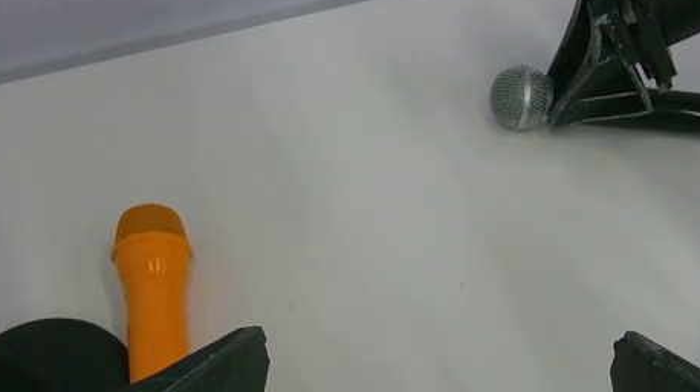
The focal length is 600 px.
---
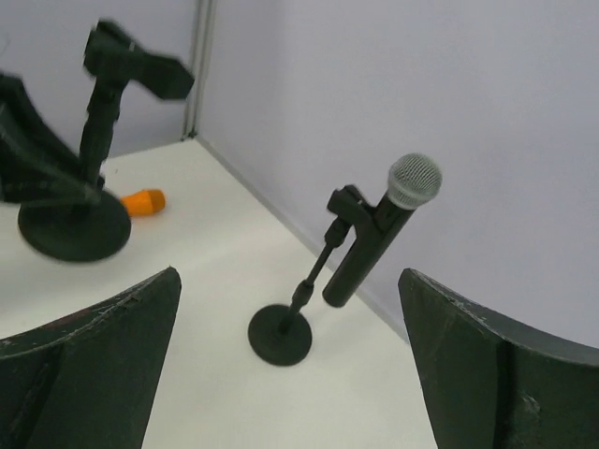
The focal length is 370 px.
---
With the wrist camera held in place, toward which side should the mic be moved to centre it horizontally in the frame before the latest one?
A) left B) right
A
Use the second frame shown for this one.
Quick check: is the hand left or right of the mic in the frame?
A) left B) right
A
